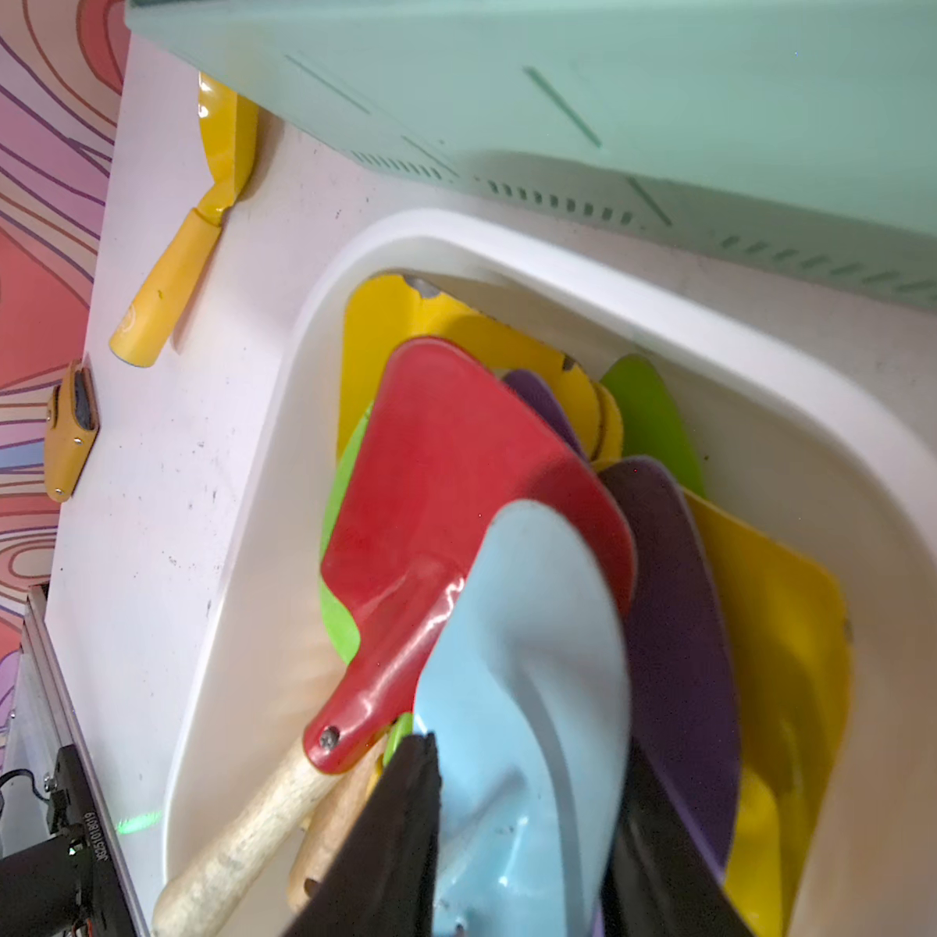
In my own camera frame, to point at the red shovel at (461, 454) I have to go up.
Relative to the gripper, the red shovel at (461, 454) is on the left.
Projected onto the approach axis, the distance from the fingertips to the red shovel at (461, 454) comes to 38mm.
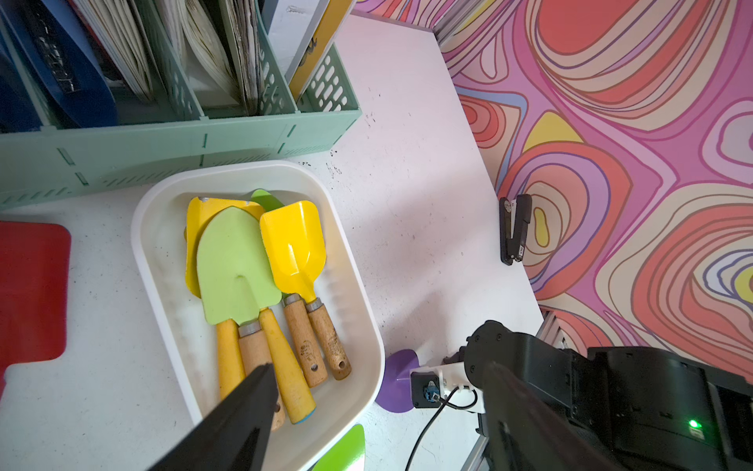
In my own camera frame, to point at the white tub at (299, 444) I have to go down.
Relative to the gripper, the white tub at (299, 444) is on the left.
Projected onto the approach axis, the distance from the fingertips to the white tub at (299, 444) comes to 65mm.
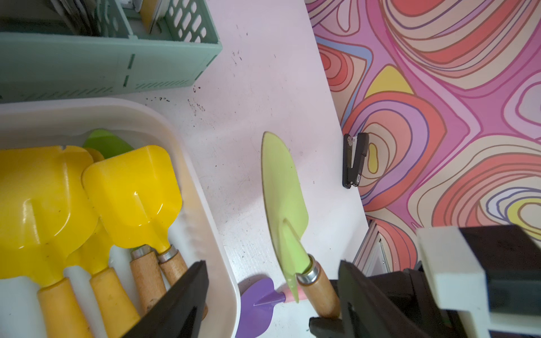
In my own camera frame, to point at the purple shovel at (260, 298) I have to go down.
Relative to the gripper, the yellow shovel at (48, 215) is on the left.
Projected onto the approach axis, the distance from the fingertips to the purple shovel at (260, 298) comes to 116mm.
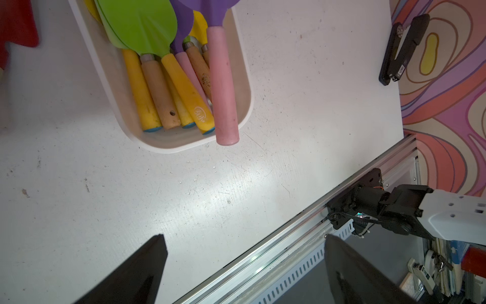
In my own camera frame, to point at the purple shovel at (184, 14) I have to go up.
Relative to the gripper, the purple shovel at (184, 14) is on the left.
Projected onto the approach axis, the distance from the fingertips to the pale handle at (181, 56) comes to 189mm.
